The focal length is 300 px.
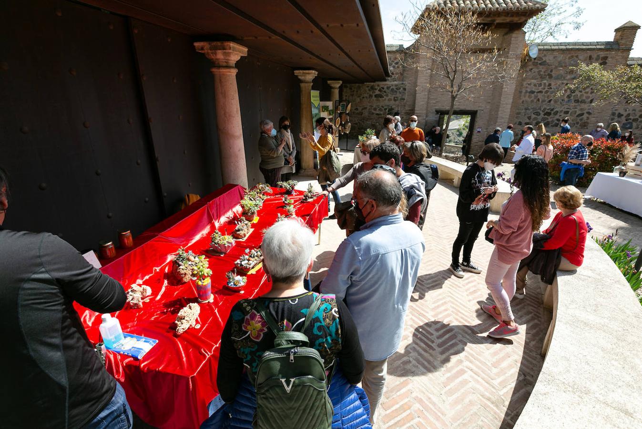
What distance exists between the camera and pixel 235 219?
447 cm

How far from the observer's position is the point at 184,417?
1869mm

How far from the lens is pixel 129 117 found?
388 cm

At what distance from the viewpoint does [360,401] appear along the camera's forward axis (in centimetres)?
162

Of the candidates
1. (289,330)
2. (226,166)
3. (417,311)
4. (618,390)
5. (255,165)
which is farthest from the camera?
(255,165)

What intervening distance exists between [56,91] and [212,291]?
253 cm

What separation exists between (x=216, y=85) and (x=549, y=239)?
5.39 meters

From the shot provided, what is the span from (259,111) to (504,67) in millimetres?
12306

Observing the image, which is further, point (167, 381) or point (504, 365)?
point (504, 365)

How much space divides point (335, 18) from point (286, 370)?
400 cm

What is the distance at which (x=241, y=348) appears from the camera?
51.6 inches

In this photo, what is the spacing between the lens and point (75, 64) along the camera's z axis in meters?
3.15

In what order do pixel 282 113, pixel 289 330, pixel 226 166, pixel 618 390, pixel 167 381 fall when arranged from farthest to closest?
pixel 282 113, pixel 226 166, pixel 618 390, pixel 167 381, pixel 289 330

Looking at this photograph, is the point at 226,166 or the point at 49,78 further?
the point at 226,166

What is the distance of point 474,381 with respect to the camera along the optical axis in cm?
290

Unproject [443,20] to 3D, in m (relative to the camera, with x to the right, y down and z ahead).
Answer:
(5.01, -7.98, 12.49)

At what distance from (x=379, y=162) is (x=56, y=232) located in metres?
3.41

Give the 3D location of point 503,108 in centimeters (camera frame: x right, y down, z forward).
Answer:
(876, -508, 1463)

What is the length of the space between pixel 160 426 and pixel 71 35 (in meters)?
3.69

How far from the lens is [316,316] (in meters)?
1.30

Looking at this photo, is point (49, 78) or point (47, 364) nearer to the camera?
point (47, 364)

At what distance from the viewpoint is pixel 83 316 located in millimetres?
2225

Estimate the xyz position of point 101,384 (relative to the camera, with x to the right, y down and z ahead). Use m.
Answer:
(-1.10, 0.85, 1.52)
